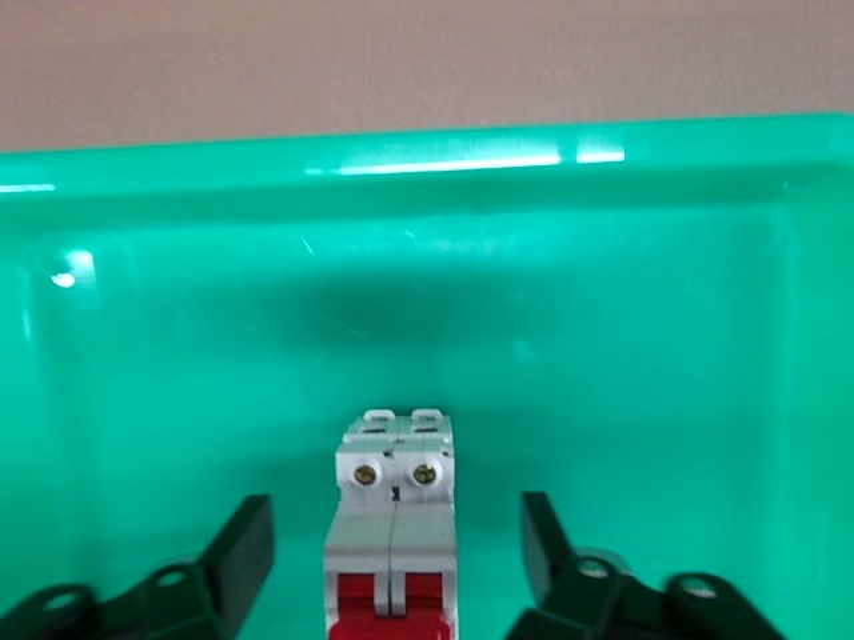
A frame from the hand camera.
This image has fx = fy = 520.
Q1. State the distance between the gripper fingertips and the circuit breaker.
[1] 1 centimeter [2] 2 centimeters
A1. [2] 2 centimeters

